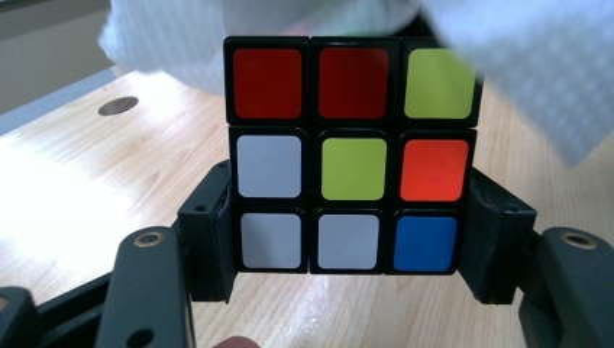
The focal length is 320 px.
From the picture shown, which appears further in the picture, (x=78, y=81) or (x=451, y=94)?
(x=78, y=81)

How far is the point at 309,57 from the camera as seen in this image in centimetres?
7.3

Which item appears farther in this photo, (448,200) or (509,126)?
(509,126)

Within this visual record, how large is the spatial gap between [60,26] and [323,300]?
5.593 feet

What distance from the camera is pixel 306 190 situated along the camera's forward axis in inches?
3.20

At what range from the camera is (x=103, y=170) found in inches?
11.61

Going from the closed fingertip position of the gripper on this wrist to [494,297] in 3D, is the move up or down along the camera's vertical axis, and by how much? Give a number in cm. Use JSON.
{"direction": "down", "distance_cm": 2.8}

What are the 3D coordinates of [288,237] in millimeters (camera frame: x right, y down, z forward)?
(-5, 17, 83)

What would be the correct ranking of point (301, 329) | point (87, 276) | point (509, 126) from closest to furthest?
1. point (301, 329)
2. point (87, 276)
3. point (509, 126)

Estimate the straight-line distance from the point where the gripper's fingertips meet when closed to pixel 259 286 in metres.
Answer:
0.106

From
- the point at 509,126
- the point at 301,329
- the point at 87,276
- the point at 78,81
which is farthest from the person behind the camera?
the point at 78,81

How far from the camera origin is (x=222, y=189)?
0.083 meters

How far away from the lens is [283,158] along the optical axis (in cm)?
7.9

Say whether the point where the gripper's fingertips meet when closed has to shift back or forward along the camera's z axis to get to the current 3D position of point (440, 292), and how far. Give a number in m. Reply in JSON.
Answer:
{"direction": "forward", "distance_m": 0.061}

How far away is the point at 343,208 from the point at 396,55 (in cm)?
3.9

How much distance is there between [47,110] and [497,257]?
1.738 m

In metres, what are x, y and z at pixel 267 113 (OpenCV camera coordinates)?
(-0.010, -0.015, 0.077)

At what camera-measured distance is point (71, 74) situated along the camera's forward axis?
4.585 ft

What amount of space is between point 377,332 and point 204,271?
120 millimetres

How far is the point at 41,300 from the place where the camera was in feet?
0.636

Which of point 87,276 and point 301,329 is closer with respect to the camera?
point 301,329

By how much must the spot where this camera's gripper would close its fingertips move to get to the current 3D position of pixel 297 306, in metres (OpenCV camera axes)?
(-0.015, 0.072, 0.063)

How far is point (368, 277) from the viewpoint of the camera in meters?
0.184

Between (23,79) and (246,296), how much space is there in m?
1.593

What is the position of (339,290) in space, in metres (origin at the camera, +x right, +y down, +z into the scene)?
(0.019, 0.067, 0.179)

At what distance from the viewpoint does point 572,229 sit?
2.72 inches

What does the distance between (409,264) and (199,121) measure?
0.314 meters
